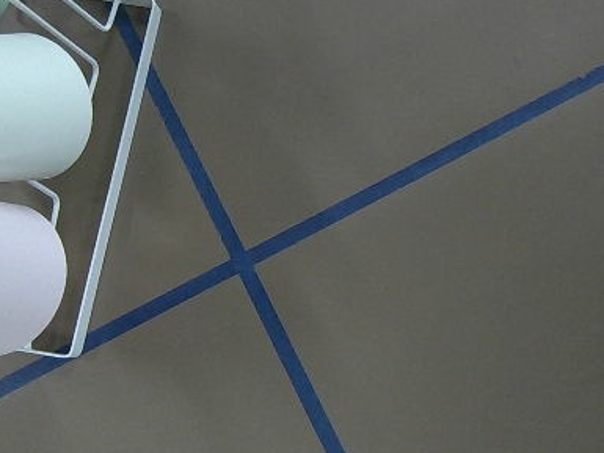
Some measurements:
What's the depth of pixel x=237, y=439 in this frame in centimetres? No need to be exact. Write numbers in words.
forty-two centimetres

Pixel x=192, y=397 — depth in centimetres? No need to be exact. Write numbers in words.
forty-three centimetres

Let me know the depth of pixel x=413, y=127. Report lengths in centimetres. No need to be exact. Write numbers in words.
forty-four centimetres

